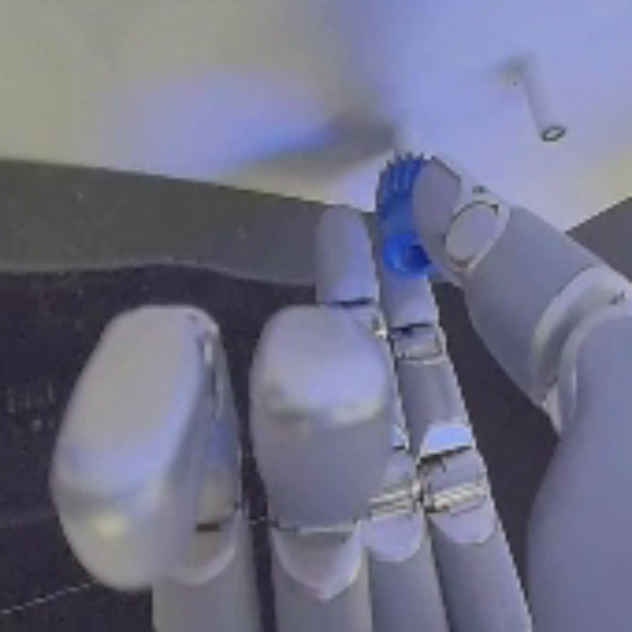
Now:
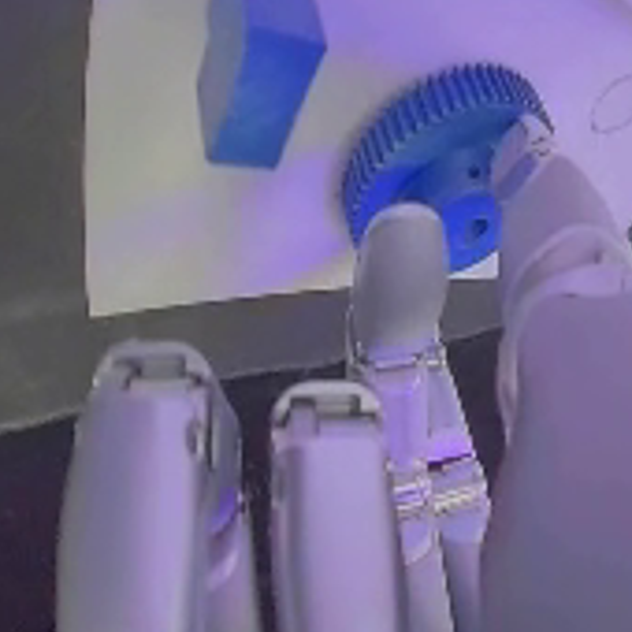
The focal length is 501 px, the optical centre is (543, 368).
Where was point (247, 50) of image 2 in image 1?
moved
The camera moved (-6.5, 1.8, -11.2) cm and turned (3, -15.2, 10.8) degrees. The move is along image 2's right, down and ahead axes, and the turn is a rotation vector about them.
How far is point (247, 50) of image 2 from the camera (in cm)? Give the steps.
Match in image 1: it moved, so can't triangulate
Estimated depth ≈ 5.3 cm
